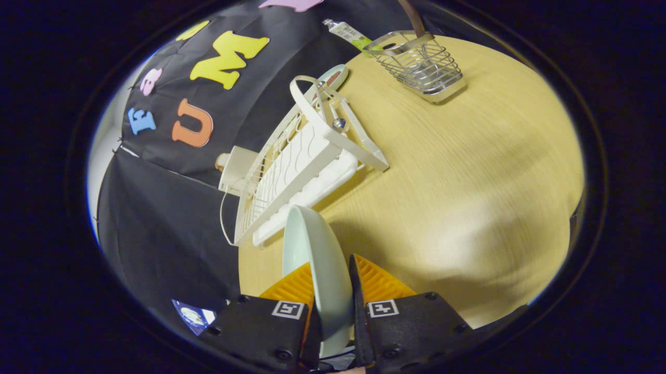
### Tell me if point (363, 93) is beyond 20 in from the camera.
no

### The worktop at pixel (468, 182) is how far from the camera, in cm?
I'd say 11.0 cm.

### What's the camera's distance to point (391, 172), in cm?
17.8 cm or so.

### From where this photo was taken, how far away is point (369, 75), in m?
The camera is 0.330 m from point (369, 75).

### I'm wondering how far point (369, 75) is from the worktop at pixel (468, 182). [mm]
Somewhere around 406 mm.

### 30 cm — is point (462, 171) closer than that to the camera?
yes

